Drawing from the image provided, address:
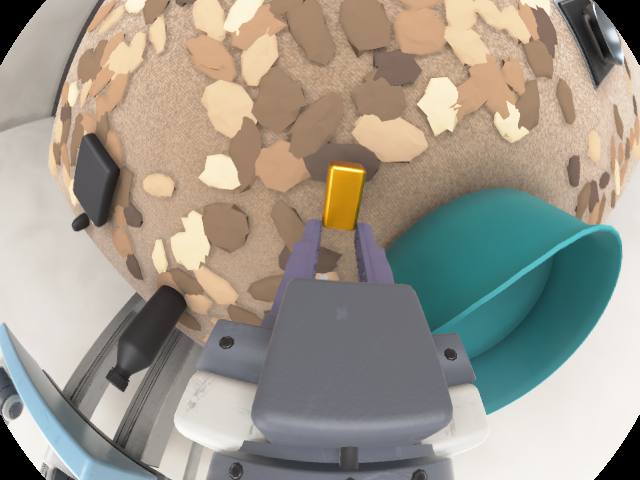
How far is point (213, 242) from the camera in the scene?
0.236 metres

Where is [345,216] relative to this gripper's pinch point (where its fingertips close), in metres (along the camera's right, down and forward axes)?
(0.004, -0.010, -0.014)

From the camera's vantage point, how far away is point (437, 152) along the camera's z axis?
6.89 inches

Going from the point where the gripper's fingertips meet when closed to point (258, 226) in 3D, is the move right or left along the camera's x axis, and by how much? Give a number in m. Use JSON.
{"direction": "left", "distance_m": 0.079}

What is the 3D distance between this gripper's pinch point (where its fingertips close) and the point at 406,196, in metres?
0.084

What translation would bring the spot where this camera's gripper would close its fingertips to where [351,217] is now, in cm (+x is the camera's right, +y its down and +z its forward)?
(0.8, -0.9, -1.4)

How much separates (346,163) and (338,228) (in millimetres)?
47

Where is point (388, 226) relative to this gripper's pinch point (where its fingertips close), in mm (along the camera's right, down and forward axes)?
(55, -7, 47)

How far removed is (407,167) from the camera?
185mm

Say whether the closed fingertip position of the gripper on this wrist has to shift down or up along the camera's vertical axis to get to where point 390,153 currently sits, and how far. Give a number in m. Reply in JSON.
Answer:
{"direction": "up", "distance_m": 0.070}

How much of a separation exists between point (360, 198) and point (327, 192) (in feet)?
0.076

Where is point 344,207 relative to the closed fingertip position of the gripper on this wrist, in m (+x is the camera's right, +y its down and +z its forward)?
(0.003, -0.016, -0.017)

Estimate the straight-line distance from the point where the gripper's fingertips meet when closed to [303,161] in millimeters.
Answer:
72

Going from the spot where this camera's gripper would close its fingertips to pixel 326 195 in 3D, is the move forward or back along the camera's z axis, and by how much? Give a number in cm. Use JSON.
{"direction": "back", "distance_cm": 1.9}

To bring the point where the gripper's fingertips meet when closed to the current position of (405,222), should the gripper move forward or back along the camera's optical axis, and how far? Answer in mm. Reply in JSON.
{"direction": "forward", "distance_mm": 44}

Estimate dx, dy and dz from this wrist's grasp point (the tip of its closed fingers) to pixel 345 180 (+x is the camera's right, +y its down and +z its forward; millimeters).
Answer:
(3, -32, -26)

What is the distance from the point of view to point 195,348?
47.3 centimetres

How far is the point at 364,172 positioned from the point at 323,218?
0.044 m

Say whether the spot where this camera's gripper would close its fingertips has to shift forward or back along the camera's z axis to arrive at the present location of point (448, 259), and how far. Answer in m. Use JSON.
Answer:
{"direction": "back", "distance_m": 0.036}

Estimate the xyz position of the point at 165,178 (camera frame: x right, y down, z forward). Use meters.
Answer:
(-0.177, -0.070, 0.201)
